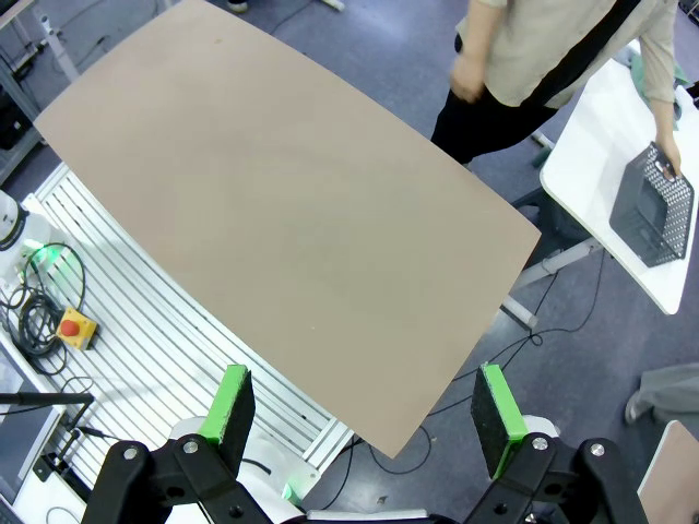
1. Distance from camera to the point at (636, 393): does it exceed 70 cm?
Yes.
2. So how far away from us is the point at (286, 309) in this picture?
73.1 cm.
3. the depth at the point at (174, 49)?
86.0 cm.
